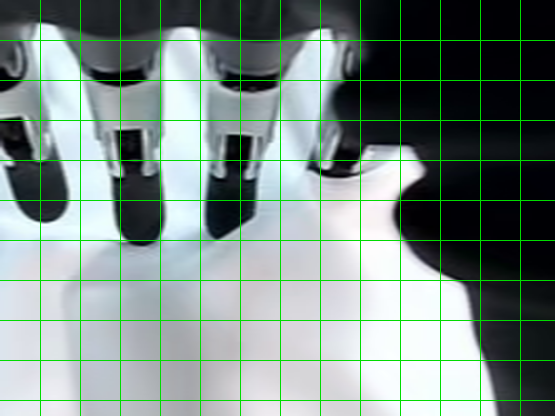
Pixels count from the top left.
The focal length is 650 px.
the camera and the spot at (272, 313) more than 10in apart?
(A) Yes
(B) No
(B)
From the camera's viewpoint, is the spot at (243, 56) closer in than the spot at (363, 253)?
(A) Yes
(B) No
(A)
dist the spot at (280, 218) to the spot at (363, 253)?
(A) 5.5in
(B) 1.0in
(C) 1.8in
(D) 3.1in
(B)
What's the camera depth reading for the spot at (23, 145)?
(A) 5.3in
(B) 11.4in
(A)
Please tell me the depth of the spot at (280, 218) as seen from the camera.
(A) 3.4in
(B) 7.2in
(B)
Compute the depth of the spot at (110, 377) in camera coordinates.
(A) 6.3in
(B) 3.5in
(A)
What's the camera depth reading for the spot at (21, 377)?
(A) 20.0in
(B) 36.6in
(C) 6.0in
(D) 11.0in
(C)
